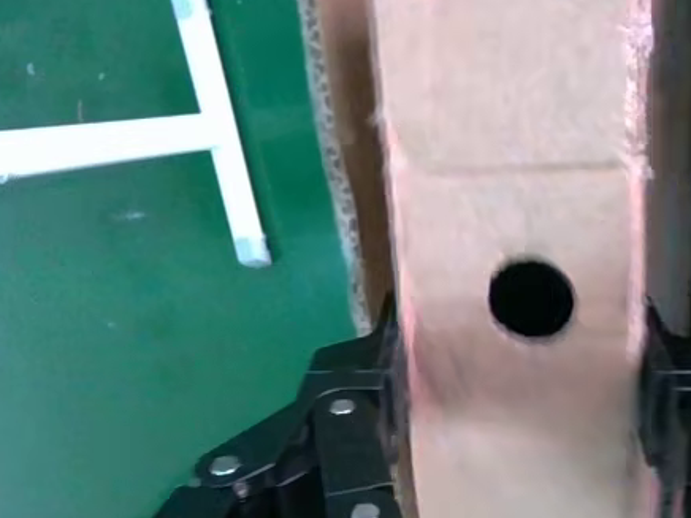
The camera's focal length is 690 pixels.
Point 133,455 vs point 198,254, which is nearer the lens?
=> point 198,254
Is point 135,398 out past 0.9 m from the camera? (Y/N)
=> Y
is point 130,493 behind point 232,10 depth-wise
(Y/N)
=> Y
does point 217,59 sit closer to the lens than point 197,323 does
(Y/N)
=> Y
